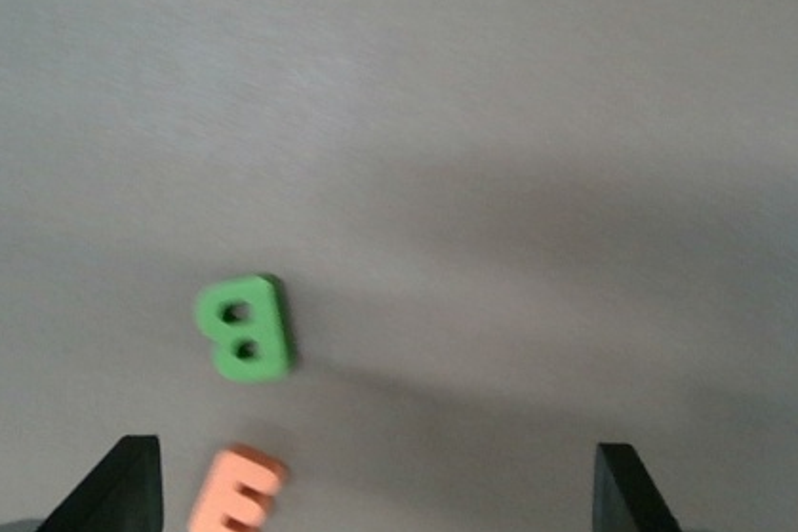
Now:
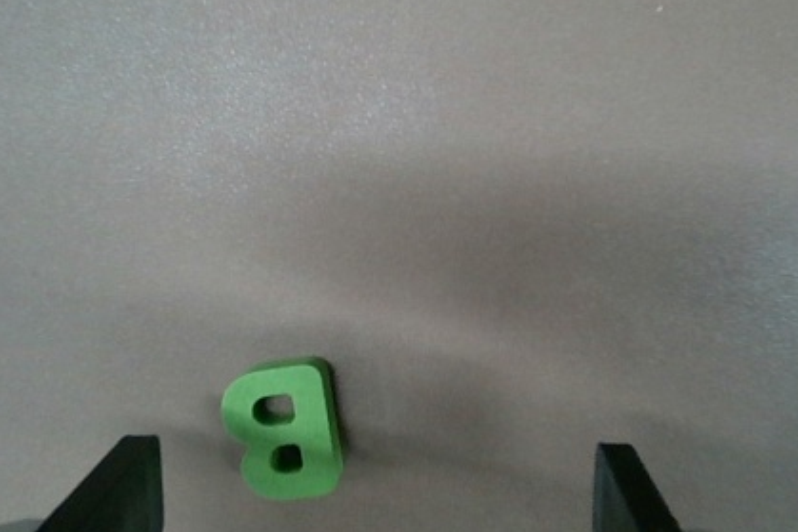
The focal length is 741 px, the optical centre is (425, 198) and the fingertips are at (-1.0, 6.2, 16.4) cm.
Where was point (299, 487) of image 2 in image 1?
[260, 373]
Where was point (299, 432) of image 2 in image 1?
[257, 330]
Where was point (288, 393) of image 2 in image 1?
[246, 301]
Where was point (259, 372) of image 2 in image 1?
[221, 285]
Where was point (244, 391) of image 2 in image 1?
[209, 299]
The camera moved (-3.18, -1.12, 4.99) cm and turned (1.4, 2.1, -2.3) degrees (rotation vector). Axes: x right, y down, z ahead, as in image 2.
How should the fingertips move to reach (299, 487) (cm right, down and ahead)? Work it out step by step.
Same point in image 1: (260, 373)
Lens distortion: small
Without the rotation = (260, 373) rotated by (-1.4, -2.1, 2.3) degrees = (223, 386)
Parallax in y = 386 - 487 = -101 px
Pixels from centre = 386 - 198 = 188 px
Depth = (focal length · move down - pixels from centre · move ahead) / parallax = (741 · (-1.12) - 188 · 4.99) / (-101) = (-829.92 - 938.12) / (-101) = -1768.04 / (-101) = 17.5 cm
Right of the camera = (x - centre x) · depth / focal length = (299 - 425) · 17.5 / 741 = -3.0 cm
Down from the camera = (y - centre y) · depth / focal length = (487 - 198) · 17.5 / 741 = 6.8 cm
Offset = (right, down, depth) - fingertips = (-3.0, 6.8, 17.5) - (-1.0, 6.2, 16.4) = (-2.0, 0.6, 1.1) cm
Between the fingers? maybe
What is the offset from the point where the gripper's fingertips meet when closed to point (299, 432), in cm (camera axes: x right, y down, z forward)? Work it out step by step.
Same point in image 1: (257, 330)
Lens distortion: small
Without the rotation = (257, 330) rotated by (-1.4, -2.1, 2.3) degrees = (222, 343)
Parallax in y = 343 - 432 = -89 px
Pixels from centre = 343 - 198 = 145 px
Depth = (focal length · move down - pixels from centre · move ahead) / parallax = (741 · (-1.12) - 145 · 4.99) / (-89) = (-829.92 - 723.55) / (-89) = -1553.47 / (-89) = 17.5 cm
Right of the camera = (x - centre x) · depth / focal length = (299 - 425) · 17.5 / 741 = -3.0 cm
Down from the camera = (y - centre y) · depth / focal length = (432 - 198) · 17.5 / 741 = 5.5 cm
Offset = (right, down, depth) - fingertips = (-3.0, 5.5, 17.5) - (-1.0, 6.2, 16.4) = (-2.0, -0.7, 1.1) cm
Between the fingers? maybe
